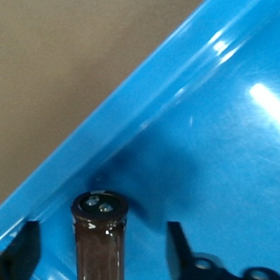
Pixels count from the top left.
How close are the fingertips to the tray at 266,108, distance-wise?

about 11.3 centimetres

